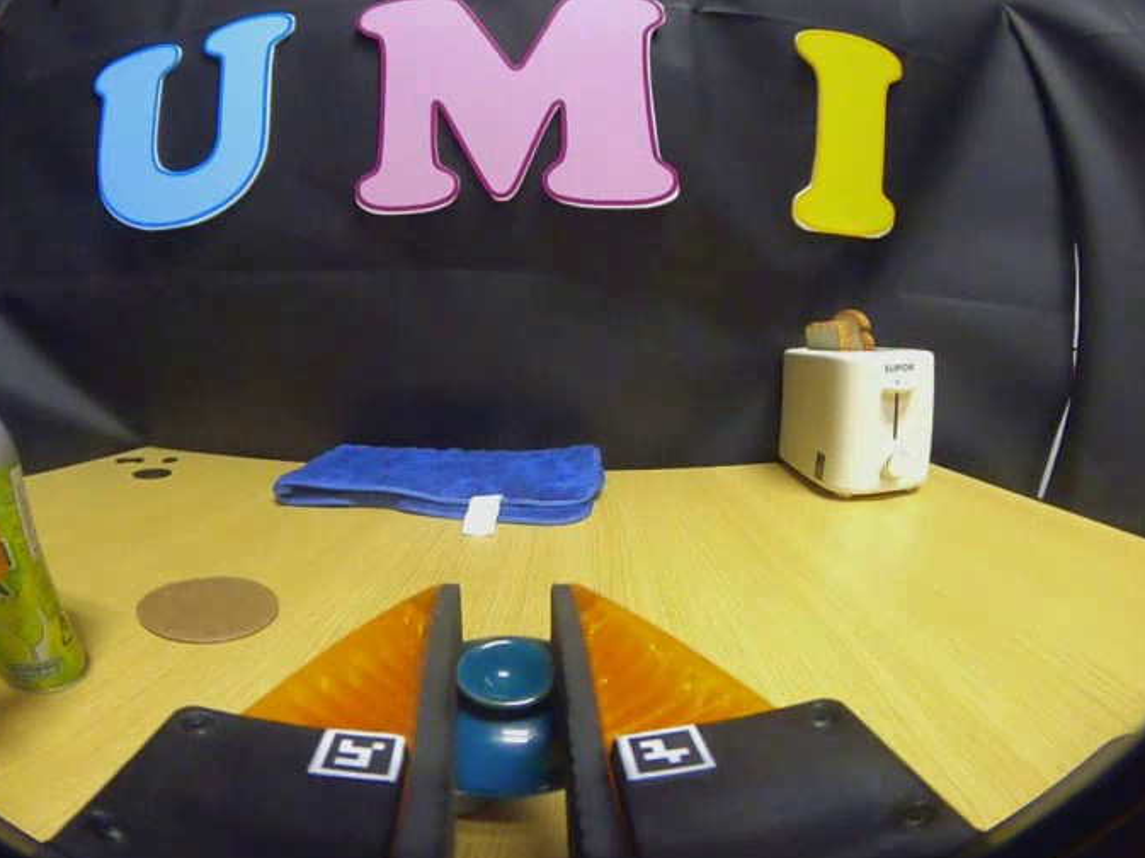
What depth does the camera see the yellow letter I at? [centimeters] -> 58.7 centimetres.
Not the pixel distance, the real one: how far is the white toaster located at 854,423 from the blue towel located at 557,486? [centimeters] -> 33.3 centimetres.
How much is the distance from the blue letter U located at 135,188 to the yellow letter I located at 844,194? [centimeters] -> 96.2 centimetres.
